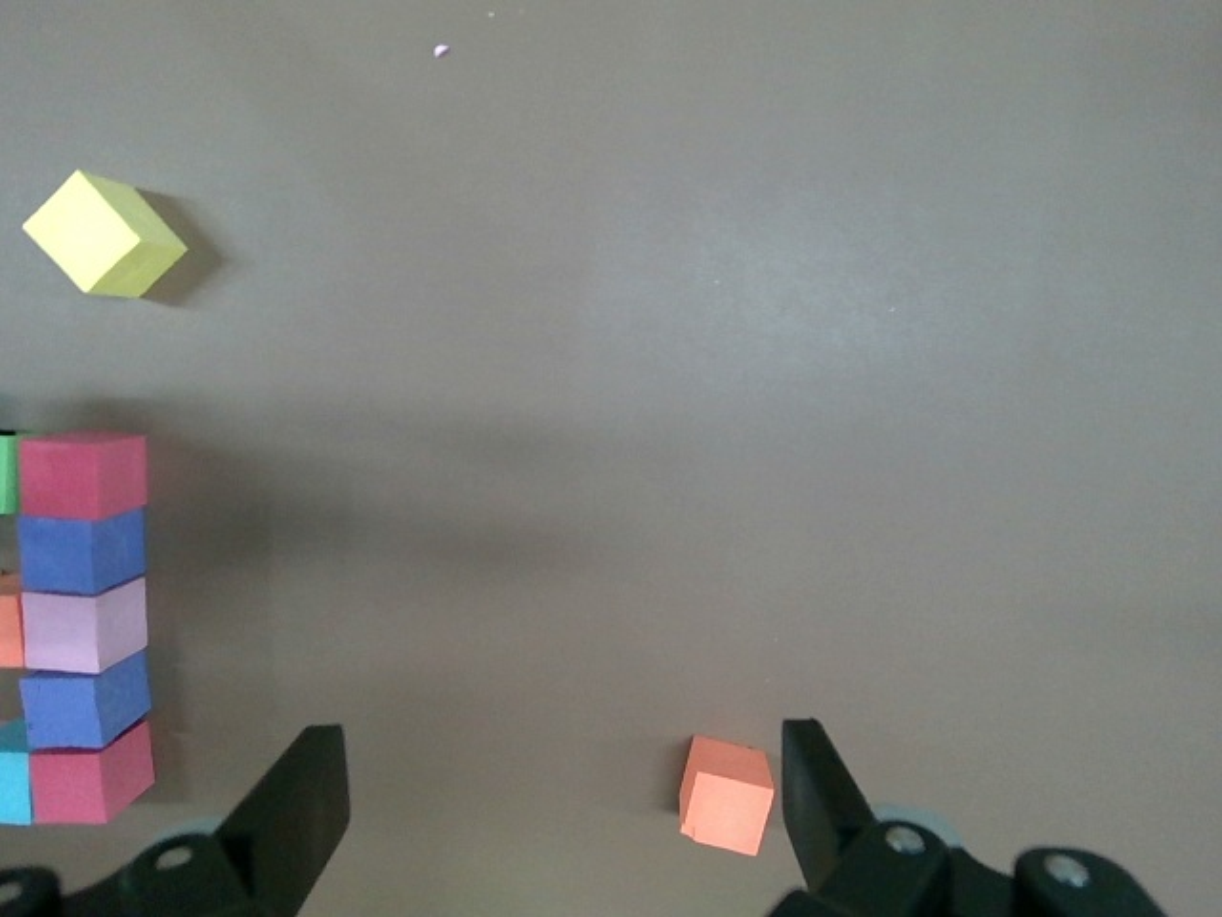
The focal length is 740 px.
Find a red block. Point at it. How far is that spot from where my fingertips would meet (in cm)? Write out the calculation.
Where the fingertips would meet: at (566, 730), depth ≈ 16.4 cm
Red block: at (79, 476), depth ≈ 54.3 cm
Forward = object depth - fingertip depth = 54.3 - 16.4 = 37.9 cm
Right of the fingertips ≈ -38.7 cm
Down from the fingertips ≈ -4.9 cm
Total distance = √(forward² + right² + down²) = √(37.9² + (-38.7)² + (-4.9)²) = 54.4 cm
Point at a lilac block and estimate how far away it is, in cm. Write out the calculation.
Location: (73, 631)
Edge pixels: (83, 597), (87, 672)
Size in the image = √((87 - 83)² + (672 - 597)²) = 75 px
True size ≈ 6.0 cm
Depth = focal length · true size / size in the image = 740 · 6.0 / 75 = 59.2 cm
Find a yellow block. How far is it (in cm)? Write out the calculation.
Location: (100, 230)
Edge pixels: (68, 274), (142, 199)
Size in the image = √((142 - 68)² + (274 - 199)²) = 105 px
True size ≈ 8.0 cm
Depth = focal length · true size / size in the image = 740 · 8.0 / 105 = 56.4 cm
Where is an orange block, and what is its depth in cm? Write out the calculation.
Location: (728, 791)
Edge pixels: (714, 844), (738, 746)
Size in the image = √((738 - 714)² + (844 - 746)²) = 101 px
True size ≈ 7.7 cm
Depth = focal length · true size / size in the image = 740 · 7.7 / 101 = 56.4 cm
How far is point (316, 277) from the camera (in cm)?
58.1
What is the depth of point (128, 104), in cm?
56.8
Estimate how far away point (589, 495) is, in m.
0.598
